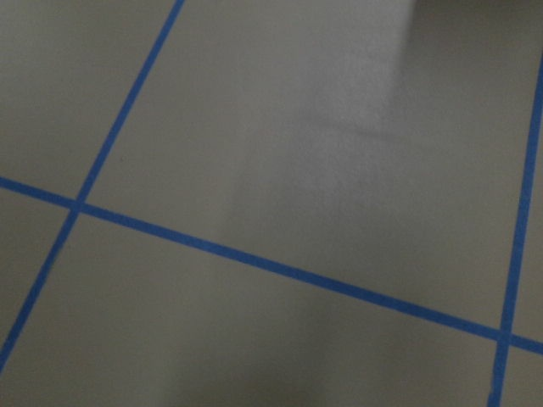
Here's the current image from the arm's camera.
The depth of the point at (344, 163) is 0.383 metres.
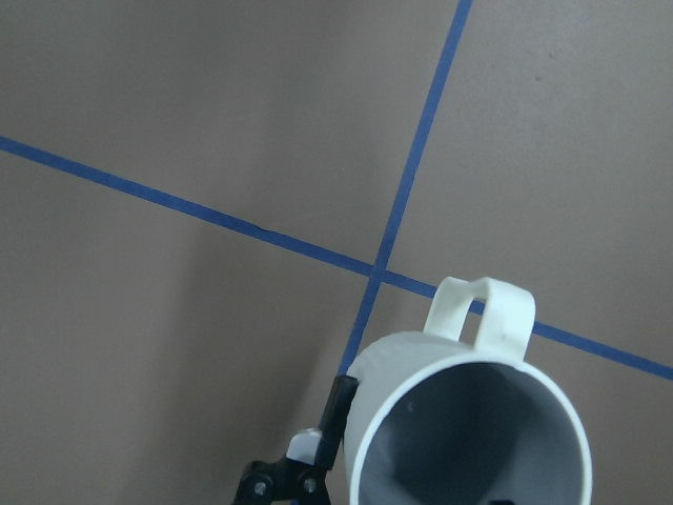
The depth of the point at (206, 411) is 0.378 metres.
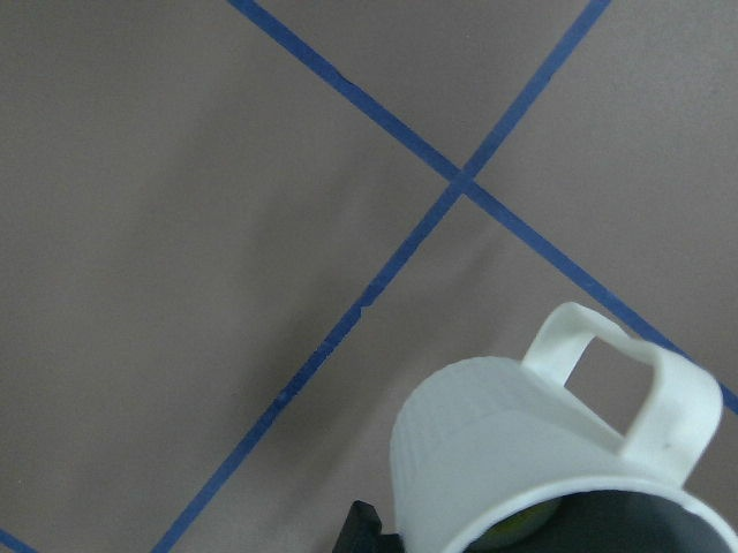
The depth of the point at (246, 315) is 0.349 metres.
